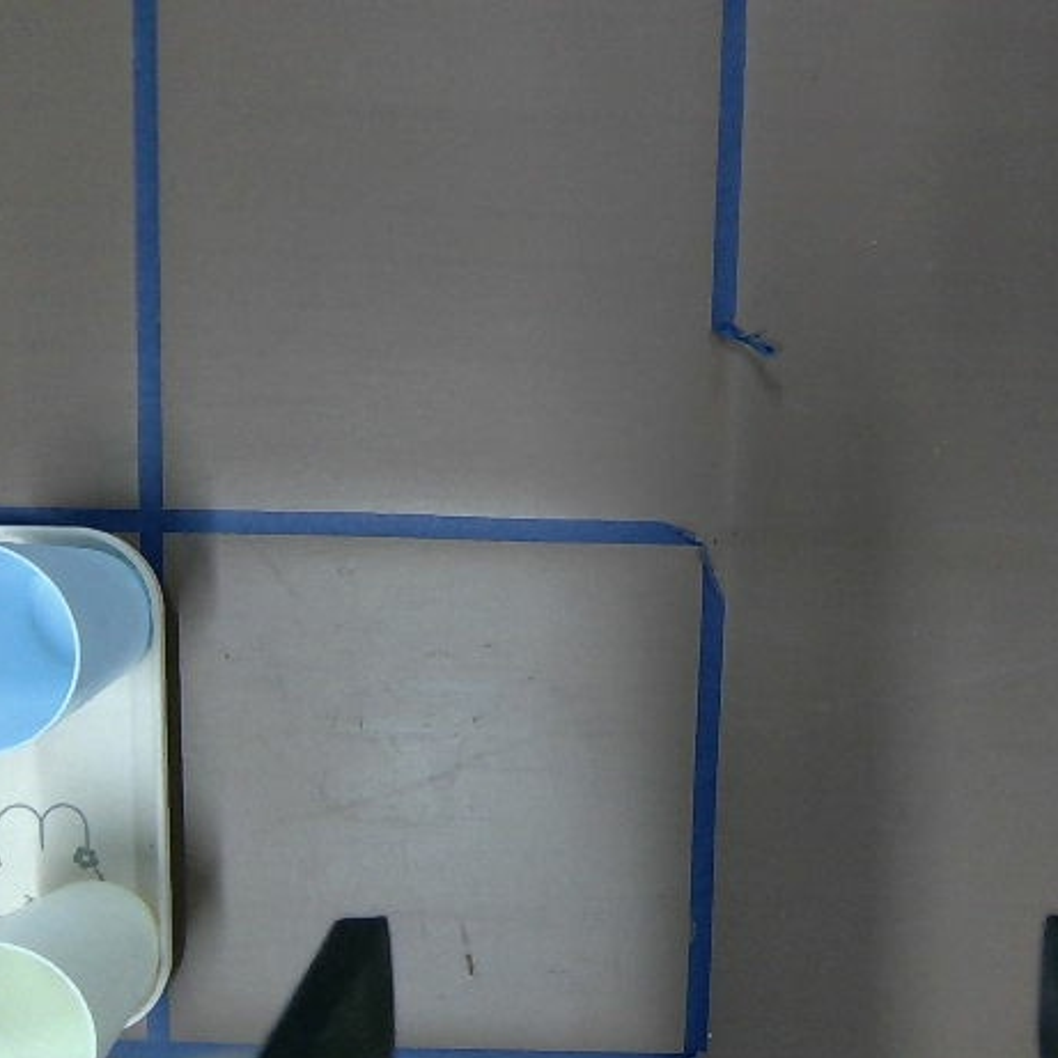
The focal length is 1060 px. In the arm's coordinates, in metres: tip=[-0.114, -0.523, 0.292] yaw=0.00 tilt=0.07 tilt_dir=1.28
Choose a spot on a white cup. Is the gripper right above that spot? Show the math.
White cup: at (19, 1008)
Going straight down, the gripper lands at: (666, 653)
Offset right in the image: about -0.277 m
Offset up in the image: about -0.143 m
Image right, in the arm's axes = (cos(yaw), sin(yaw)) = (cos(0.00), sin(0.00)) = (1.000, 0.000)
Image up, in the arm's axes = (-sin(yaw), cos(yaw)) = (0.000, 1.000)
Move = offset right * image right + offset up * image up = -0.277 * (1.000, 0.000) + (-0.143) * (0.000, 1.000) = (-0.277, -0.143) m
Goal = tip + move = (-0.114, -0.523) + (-0.277, -0.143) = (-0.391, -0.666) m
Distance to move = sqrt((-0.277)^2 + (-0.143)^2) = 0.312 m
Lined up (within 0.02 m)? 0.312 >= 0.02, so no
